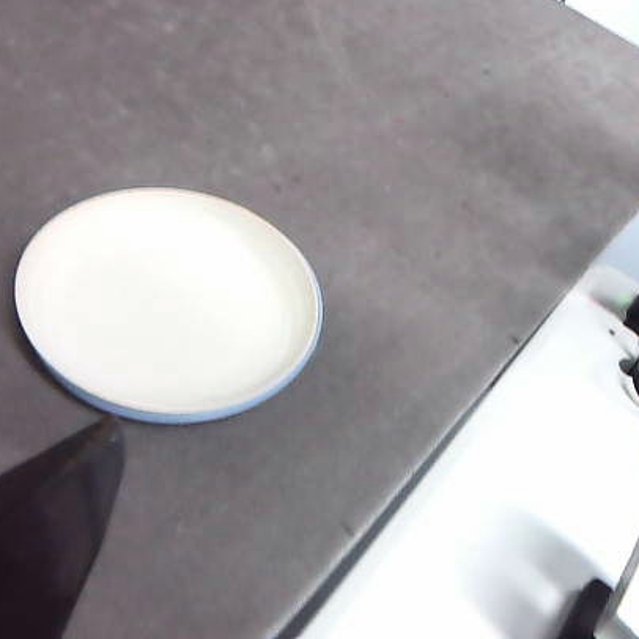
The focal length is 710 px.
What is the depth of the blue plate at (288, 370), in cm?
48.8
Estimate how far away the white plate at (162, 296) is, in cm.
48.7
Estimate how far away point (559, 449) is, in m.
0.533
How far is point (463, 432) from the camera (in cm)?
52.4
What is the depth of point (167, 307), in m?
0.527
